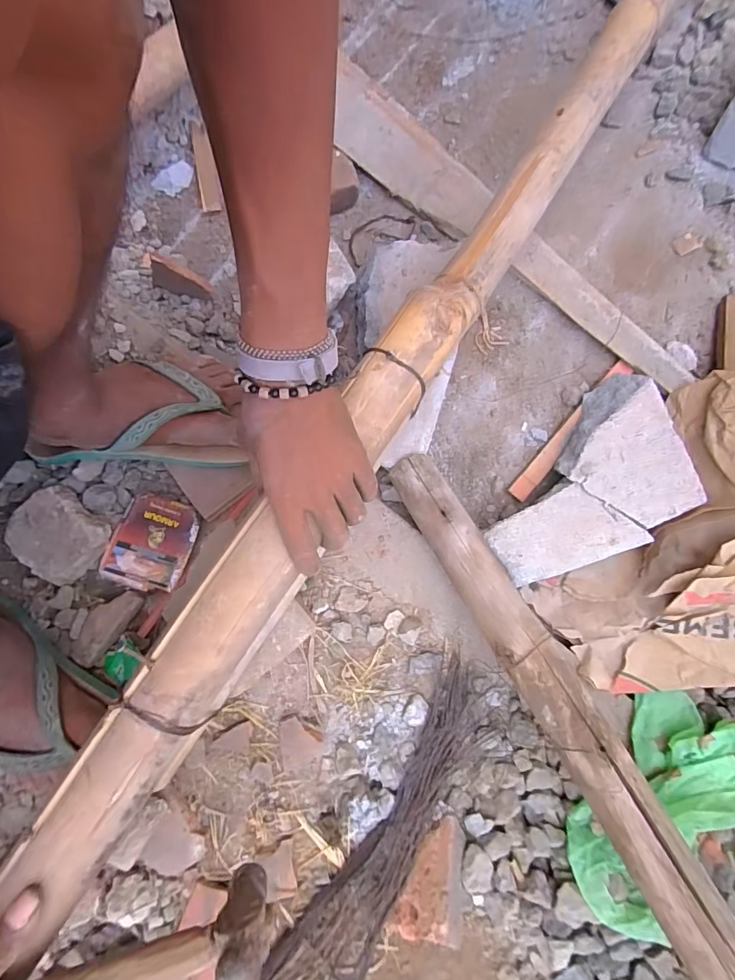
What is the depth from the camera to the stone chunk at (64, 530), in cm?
46.9
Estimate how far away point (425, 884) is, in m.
0.407
